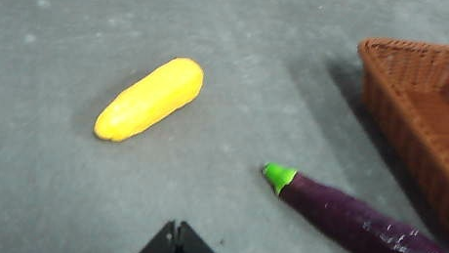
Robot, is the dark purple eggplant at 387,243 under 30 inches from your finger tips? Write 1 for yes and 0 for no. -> 1
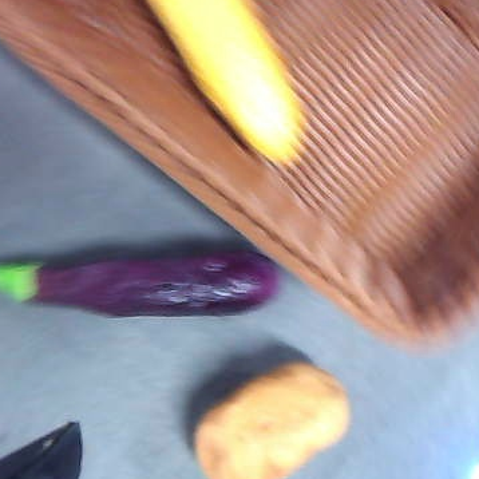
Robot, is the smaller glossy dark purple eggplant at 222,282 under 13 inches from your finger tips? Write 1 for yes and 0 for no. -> 1
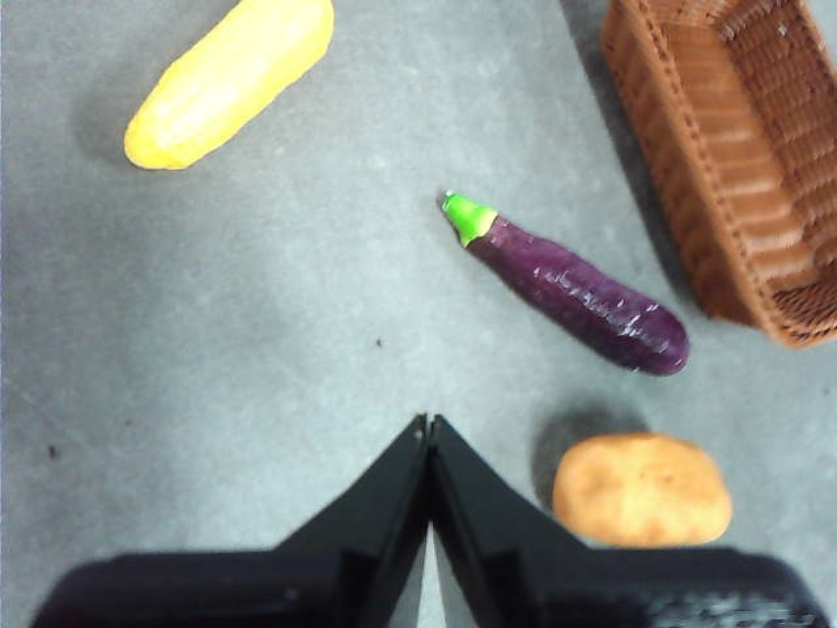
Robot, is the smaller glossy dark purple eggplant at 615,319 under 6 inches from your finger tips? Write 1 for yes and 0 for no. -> 0
